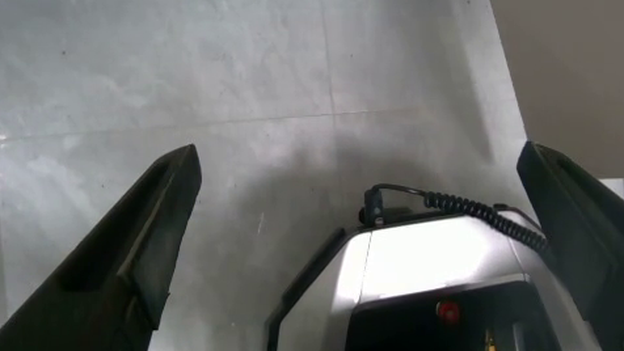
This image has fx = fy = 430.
- Which is farther from the spot the photo was taken from, the spot at (260, 191) or the spot at (366, 203)?
- the spot at (260, 191)
- The spot at (447, 51) and the spot at (321, 338): which of them is farther from the lens?
- the spot at (447, 51)
- I'd like the distance from the camera to the grey marbled tile floor seen at (240, 68). Give it in metres. A rough figure will do.
- approximately 0.76 metres
- how far away is the spot at (93, 94) from the camera in this shot
Give it in metres. A rough figure will do.
- approximately 0.73 metres
